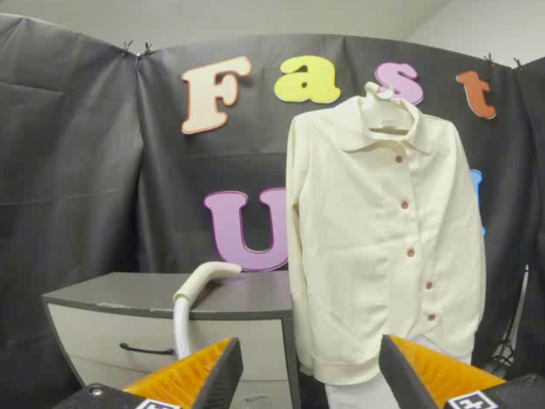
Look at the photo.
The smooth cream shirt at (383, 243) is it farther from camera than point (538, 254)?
No
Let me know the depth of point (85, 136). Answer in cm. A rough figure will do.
76
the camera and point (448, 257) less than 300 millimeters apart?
No
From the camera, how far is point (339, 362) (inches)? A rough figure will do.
16
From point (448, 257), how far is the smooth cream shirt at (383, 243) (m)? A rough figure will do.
0.14
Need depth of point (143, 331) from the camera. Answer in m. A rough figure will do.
0.40
